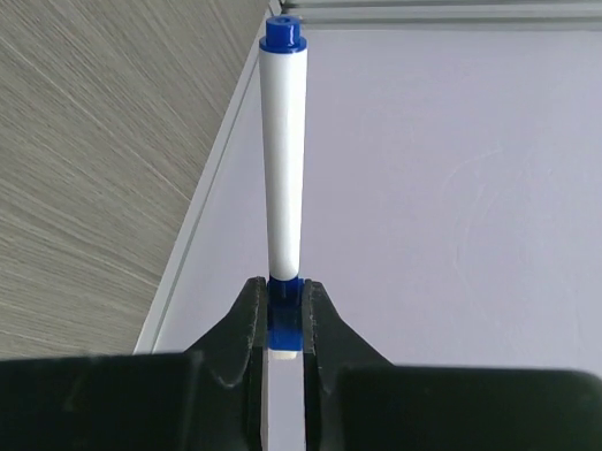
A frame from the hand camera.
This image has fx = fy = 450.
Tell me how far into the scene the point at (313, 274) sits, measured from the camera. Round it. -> 0.49 meters
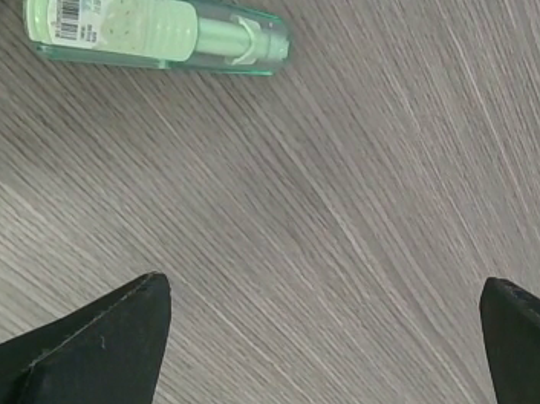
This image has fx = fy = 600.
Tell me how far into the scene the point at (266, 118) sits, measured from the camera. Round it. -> 0.23 meters
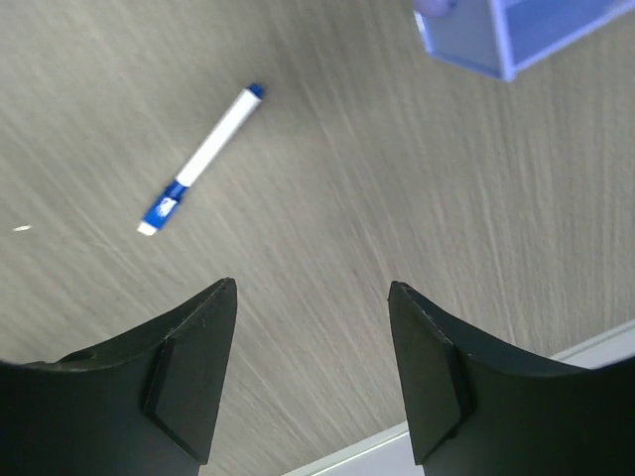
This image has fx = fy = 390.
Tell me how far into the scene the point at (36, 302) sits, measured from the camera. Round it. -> 0.26 meters
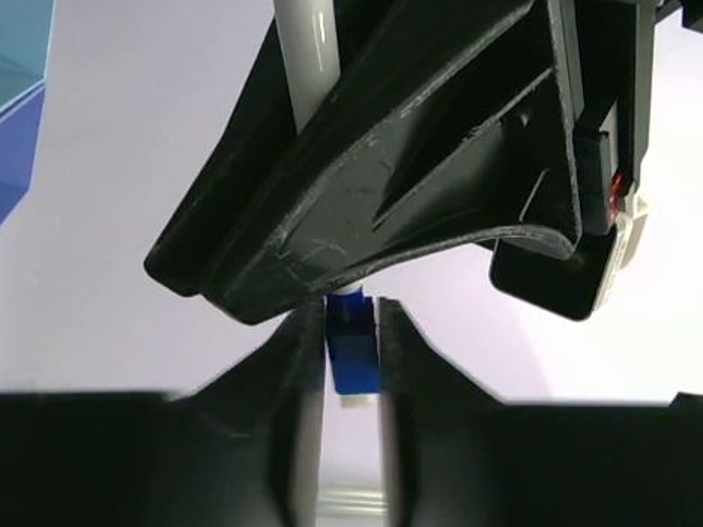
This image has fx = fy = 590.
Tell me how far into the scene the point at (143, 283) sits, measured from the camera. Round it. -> 0.63 meters
